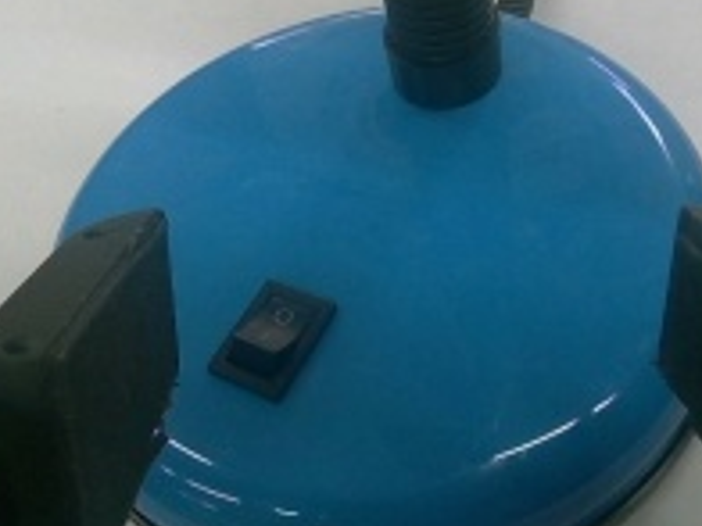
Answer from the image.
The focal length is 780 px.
> please estimate depth for the small black rocker switch
Use metres.
0.137
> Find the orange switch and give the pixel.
not found
